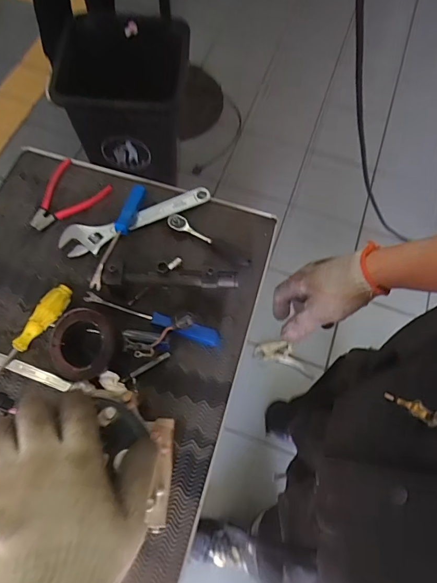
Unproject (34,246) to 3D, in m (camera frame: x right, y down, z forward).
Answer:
(-0.281, -0.069, 0.622)

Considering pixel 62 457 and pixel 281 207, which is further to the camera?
pixel 281 207

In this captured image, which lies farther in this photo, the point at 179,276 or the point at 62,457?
the point at 179,276

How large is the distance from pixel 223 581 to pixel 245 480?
0.869ft

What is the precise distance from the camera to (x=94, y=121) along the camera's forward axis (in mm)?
1196

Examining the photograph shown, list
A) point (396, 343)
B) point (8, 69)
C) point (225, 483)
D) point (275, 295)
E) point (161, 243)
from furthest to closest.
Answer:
point (8, 69)
point (225, 483)
point (161, 243)
point (275, 295)
point (396, 343)

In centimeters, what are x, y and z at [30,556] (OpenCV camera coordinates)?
(-11.3, 15.9, 24.8)

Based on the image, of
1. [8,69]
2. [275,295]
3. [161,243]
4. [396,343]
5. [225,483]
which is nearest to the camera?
[396,343]

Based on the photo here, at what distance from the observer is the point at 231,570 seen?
1.153m

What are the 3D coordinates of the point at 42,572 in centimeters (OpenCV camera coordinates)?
(-10.4, 16.6, 24.4)

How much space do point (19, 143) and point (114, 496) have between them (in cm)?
157.3

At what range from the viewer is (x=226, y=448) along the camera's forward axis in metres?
1.343

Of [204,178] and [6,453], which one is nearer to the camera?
[6,453]

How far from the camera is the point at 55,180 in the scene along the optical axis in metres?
0.644

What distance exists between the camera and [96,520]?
269 mm

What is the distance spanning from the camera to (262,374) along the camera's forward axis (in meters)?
1.462

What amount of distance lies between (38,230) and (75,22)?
1.060 meters

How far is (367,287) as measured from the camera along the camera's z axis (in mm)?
474

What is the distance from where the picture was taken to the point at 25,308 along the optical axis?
1.938 ft

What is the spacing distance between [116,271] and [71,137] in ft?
3.859

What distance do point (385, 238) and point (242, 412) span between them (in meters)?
0.968

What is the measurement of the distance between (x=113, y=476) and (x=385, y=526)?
0.186 metres

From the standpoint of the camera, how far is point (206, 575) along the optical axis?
115.3cm
